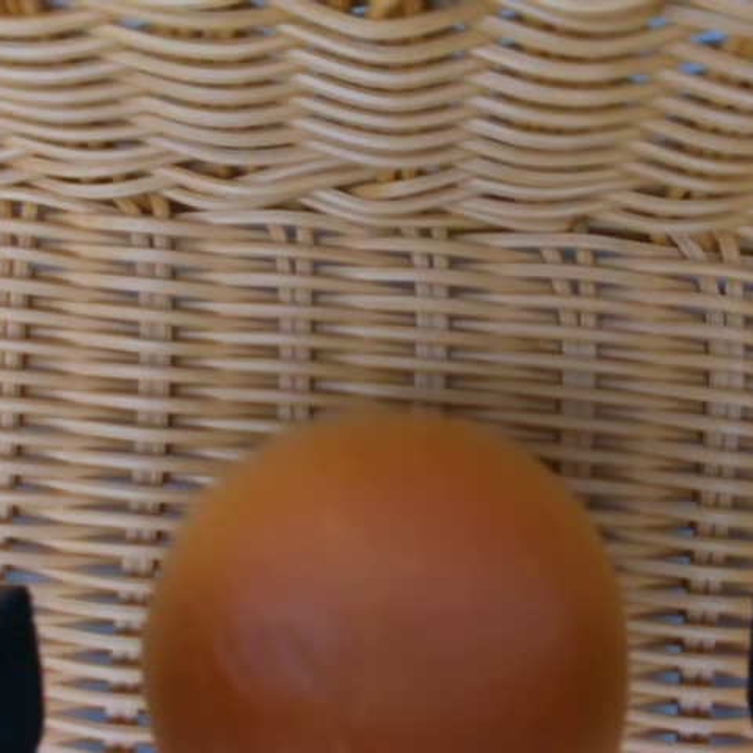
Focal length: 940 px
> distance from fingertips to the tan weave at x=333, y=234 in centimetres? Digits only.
7.1
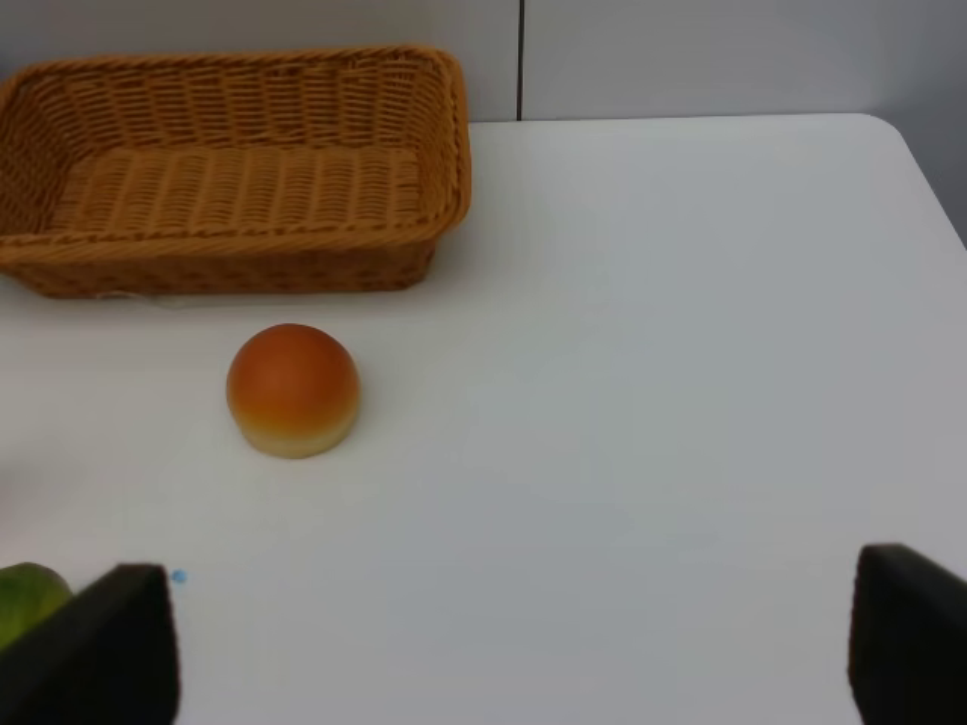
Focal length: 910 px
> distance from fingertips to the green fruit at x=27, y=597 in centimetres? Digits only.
30.8
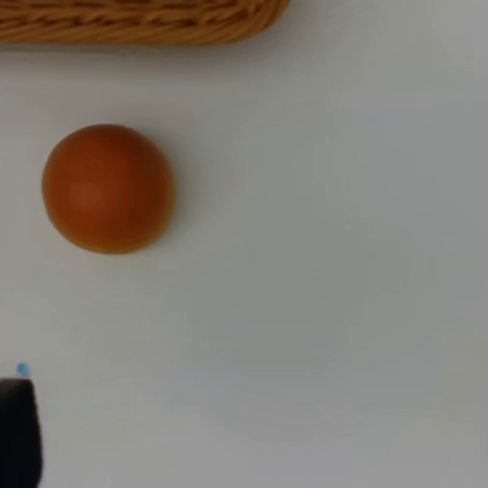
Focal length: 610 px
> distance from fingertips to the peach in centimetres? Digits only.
19.6
